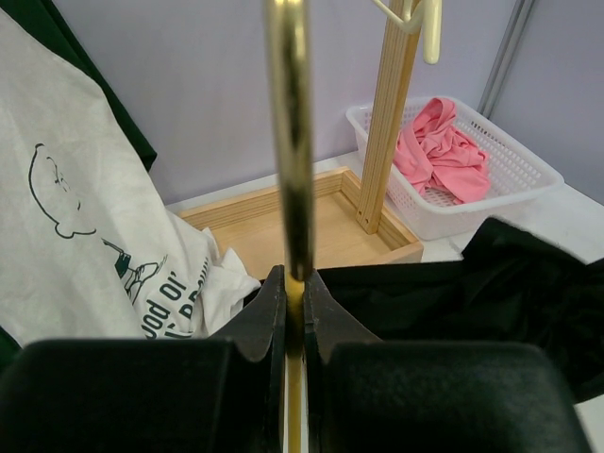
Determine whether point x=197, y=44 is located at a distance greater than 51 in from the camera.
No
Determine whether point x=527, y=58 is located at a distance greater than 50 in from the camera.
No
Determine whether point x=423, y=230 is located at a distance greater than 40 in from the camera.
No
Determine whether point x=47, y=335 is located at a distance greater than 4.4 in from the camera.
Yes
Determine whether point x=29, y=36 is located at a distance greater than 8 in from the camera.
Yes
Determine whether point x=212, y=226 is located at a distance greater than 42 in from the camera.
No
